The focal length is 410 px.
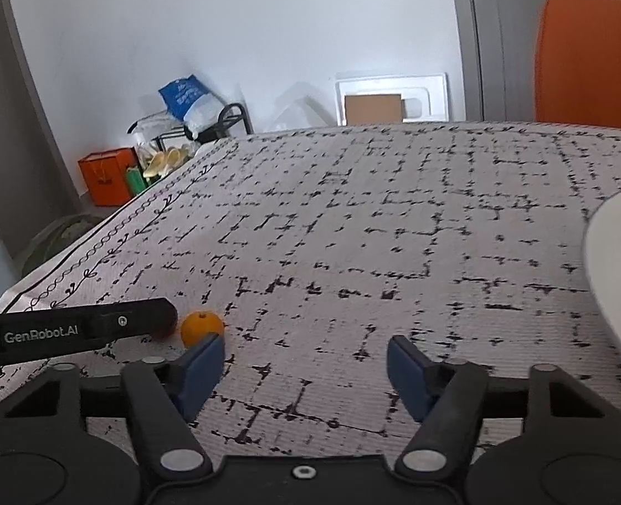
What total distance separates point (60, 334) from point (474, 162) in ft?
1.105

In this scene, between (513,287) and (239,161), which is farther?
(239,161)

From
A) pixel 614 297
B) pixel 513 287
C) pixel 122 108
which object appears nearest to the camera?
pixel 614 297

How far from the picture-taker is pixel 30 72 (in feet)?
6.549

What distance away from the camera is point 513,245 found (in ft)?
0.781

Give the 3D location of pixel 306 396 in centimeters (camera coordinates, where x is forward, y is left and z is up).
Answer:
(18.7, 0.2, -6.7)

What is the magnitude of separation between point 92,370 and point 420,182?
28.0 centimetres

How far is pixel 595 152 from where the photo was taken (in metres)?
0.308

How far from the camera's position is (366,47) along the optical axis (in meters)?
1.522

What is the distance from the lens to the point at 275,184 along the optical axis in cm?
38.5

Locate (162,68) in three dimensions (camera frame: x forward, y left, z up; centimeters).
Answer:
(189.9, 76.5, 95.1)

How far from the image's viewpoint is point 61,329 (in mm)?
137

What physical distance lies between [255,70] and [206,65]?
0.878 ft

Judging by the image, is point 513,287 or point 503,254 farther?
point 503,254

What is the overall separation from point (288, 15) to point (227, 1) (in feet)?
1.004

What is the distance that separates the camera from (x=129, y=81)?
2005 millimetres

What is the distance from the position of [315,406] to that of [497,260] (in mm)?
137

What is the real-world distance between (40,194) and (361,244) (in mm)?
2702

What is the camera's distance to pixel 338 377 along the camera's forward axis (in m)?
0.192

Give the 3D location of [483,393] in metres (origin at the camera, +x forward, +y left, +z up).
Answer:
(0.078, -0.036, -0.030)

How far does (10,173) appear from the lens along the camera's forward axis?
202.9 cm

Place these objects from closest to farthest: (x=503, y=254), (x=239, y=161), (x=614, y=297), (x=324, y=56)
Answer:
(x=614, y=297)
(x=503, y=254)
(x=239, y=161)
(x=324, y=56)

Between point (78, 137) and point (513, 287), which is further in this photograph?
point (78, 137)
